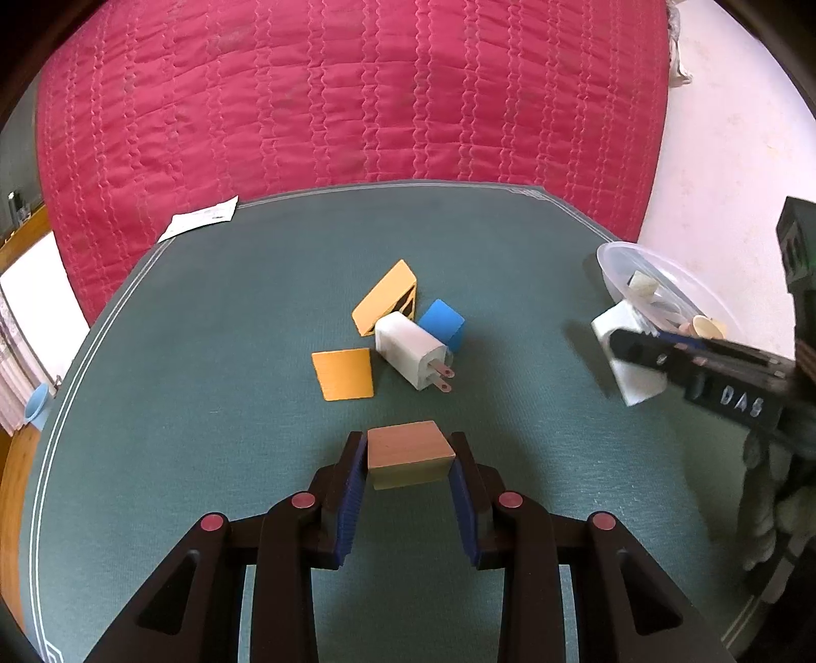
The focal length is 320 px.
**Before I do anything, I need to know how wide the charger at (406, 346) is.**
1.2 inches

**The blue block at (440, 321) from the charger at (406, 346), distance?**
1.6 inches

**how long is the charger at (406, 346)**
2.4 inches

